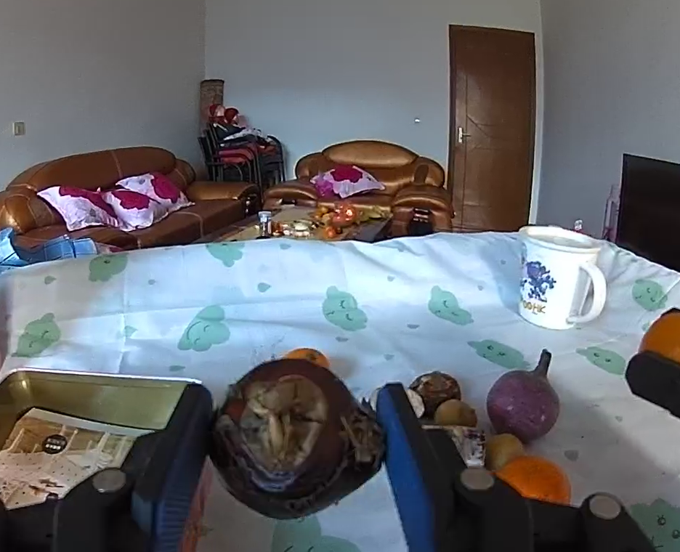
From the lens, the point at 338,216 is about 226.0 cm away.
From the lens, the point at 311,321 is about 44.8 cm away.
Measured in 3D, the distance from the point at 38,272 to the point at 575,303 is 58.8 cm.
